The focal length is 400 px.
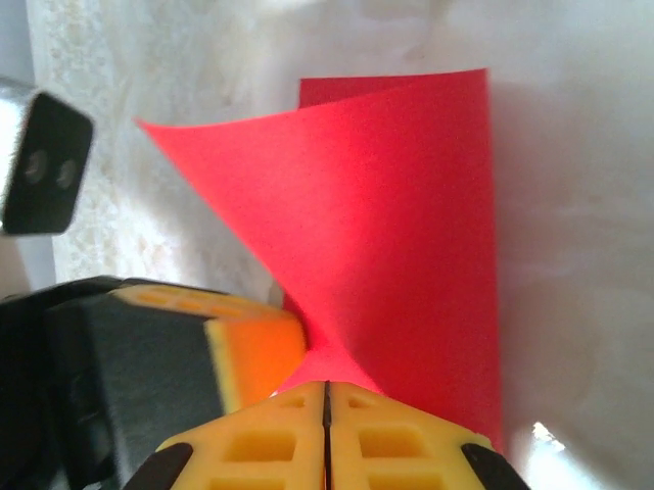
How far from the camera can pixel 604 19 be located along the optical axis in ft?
0.24

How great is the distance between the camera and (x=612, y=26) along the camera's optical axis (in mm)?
71

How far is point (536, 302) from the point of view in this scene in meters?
0.09

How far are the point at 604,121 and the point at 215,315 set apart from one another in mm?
108

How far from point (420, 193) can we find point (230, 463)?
7.4cm

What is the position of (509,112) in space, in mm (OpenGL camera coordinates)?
(39, 29, -86)

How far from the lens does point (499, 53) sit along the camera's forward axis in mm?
86

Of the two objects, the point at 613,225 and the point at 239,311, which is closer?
the point at 613,225

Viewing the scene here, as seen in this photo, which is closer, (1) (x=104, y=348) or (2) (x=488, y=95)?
(2) (x=488, y=95)

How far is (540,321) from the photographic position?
8.7 cm

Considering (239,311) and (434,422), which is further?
(239,311)

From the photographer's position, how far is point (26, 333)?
0.359ft

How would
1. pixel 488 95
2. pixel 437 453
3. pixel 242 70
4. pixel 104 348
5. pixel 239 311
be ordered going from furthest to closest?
pixel 242 70 → pixel 239 311 → pixel 104 348 → pixel 488 95 → pixel 437 453

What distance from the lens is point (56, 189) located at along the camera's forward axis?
132mm

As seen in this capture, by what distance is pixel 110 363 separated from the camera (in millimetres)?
113

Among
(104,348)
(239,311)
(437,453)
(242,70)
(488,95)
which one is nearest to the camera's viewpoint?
(437,453)

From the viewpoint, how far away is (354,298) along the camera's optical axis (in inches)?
4.82

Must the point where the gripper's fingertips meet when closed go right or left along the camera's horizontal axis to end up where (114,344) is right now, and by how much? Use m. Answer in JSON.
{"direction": "left", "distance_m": 0.061}

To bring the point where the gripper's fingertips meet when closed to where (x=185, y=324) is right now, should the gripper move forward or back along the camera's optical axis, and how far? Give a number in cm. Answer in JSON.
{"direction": "forward", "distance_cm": 2.2}

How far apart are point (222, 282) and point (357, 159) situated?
10.5 cm

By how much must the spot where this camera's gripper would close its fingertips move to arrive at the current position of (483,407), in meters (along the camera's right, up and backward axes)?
(0.037, -0.003, -0.004)

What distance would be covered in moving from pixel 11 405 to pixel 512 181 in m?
0.13

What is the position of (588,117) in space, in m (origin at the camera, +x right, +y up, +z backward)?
(0.050, 0.025, -0.075)

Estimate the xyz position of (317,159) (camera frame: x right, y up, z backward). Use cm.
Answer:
(-0.3, 2.9, -12.9)

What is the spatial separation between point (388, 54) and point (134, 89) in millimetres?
202

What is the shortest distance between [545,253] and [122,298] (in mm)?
115

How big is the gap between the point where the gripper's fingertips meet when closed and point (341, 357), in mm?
42
